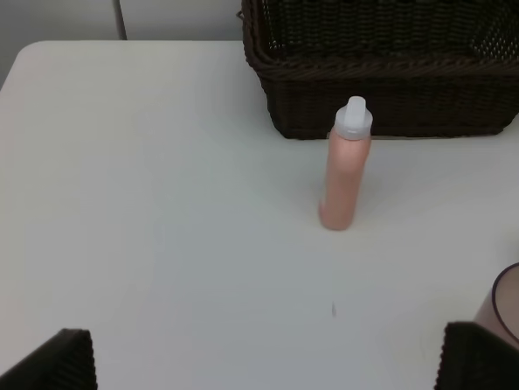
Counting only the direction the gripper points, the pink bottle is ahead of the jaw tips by 11.4 in.
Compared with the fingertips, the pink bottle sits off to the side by 2.8 in to the right.
